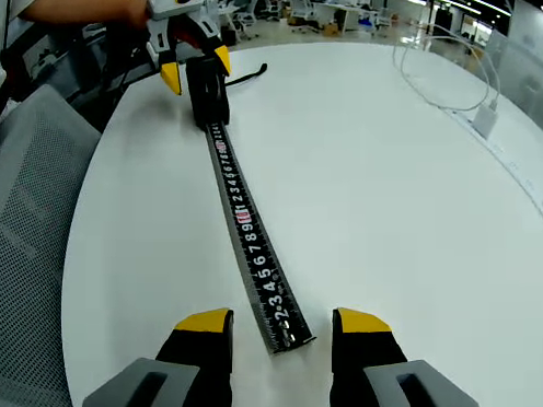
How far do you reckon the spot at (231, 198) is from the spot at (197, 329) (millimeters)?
123 mm
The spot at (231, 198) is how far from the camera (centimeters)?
19.5 cm
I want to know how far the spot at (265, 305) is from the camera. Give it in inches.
5.3 in
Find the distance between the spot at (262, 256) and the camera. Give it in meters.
0.160 m
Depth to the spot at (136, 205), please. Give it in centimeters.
20.9 cm
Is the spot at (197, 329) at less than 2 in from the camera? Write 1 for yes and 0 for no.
0
